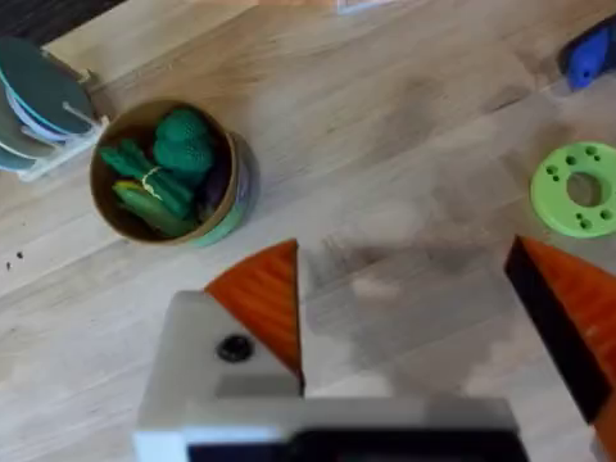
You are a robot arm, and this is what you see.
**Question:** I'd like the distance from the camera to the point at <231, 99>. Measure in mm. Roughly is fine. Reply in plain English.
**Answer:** The picture puts the point at <231, 99> at a depth of 519 mm.

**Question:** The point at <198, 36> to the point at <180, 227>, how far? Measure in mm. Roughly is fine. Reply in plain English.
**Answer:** The actual distance between the point at <198, 36> and the point at <180, 227> is close to 242 mm.

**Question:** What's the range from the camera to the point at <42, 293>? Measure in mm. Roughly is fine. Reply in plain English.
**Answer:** The camera is separated from the point at <42, 293> by 521 mm.

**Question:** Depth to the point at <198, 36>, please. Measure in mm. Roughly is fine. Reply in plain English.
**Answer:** Seen from the camera, the point at <198, 36> lies at a depth of 536 mm.

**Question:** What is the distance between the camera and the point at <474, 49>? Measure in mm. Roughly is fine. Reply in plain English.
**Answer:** The z-distance from the camera to the point at <474, 49> is 485 mm.

